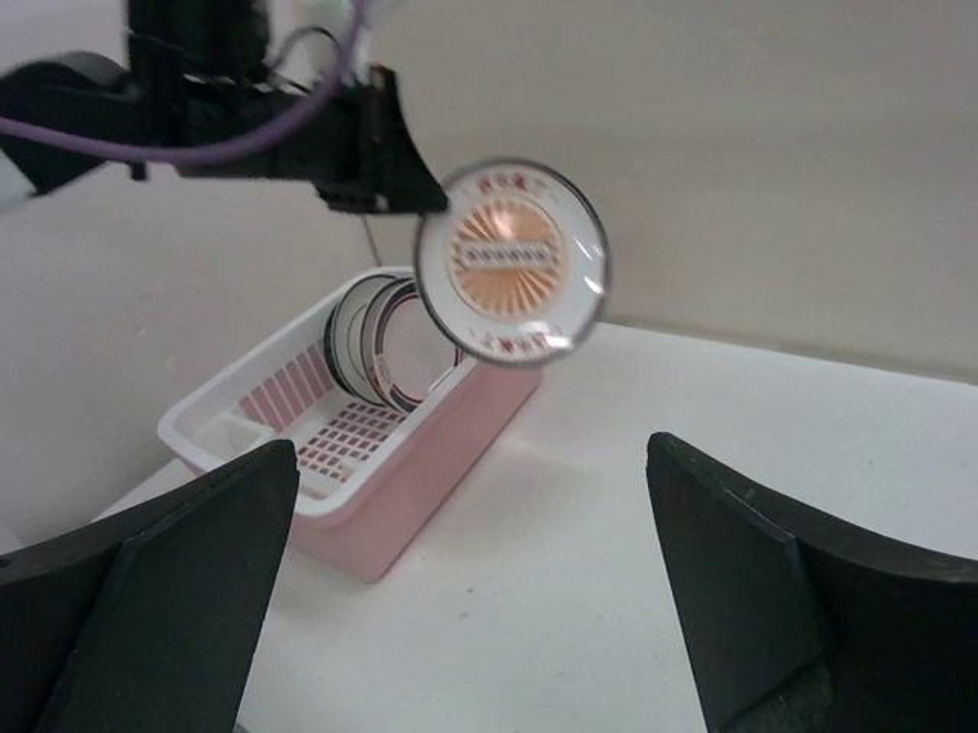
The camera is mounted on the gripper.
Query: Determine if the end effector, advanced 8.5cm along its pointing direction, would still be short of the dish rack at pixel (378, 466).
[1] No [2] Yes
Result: 2
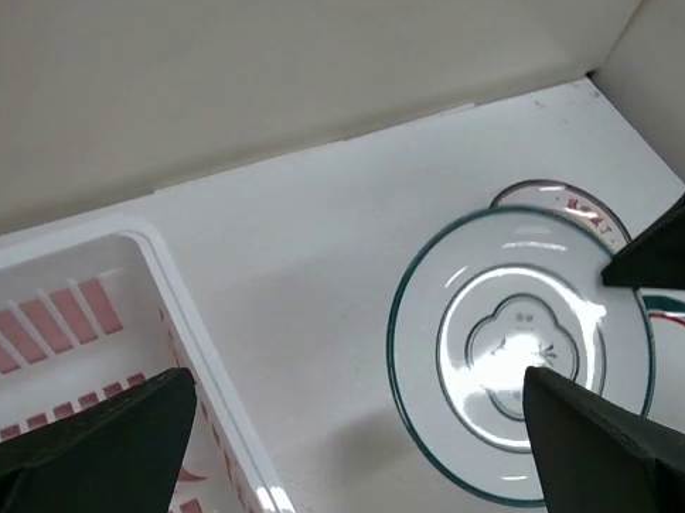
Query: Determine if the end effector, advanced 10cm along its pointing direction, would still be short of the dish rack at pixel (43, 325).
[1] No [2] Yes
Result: 2
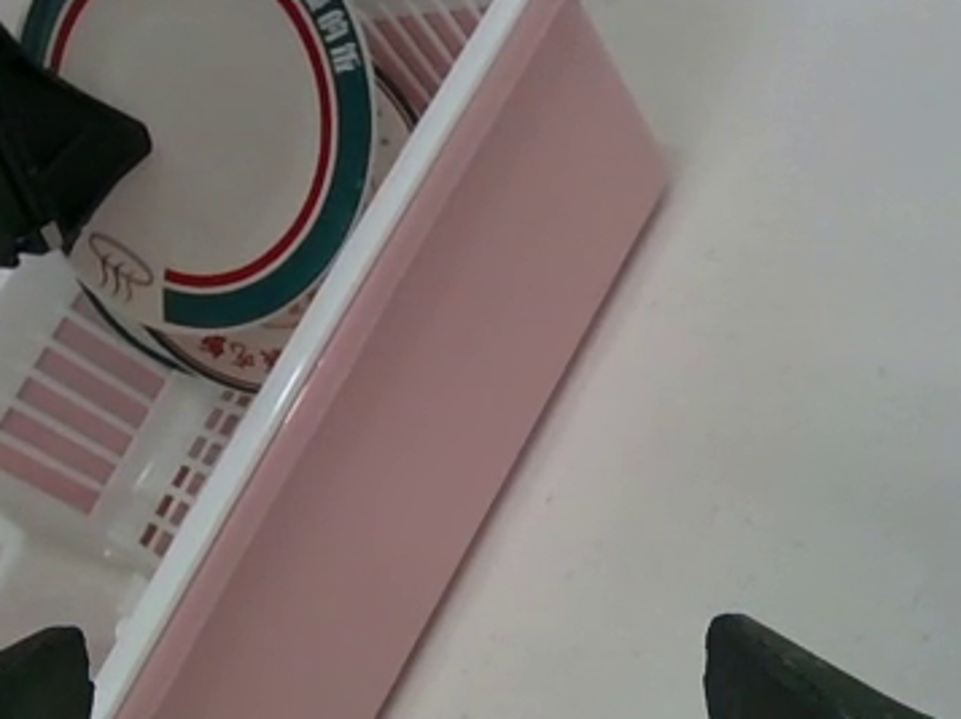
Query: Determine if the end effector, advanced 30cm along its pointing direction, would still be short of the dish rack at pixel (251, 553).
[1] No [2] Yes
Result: 1
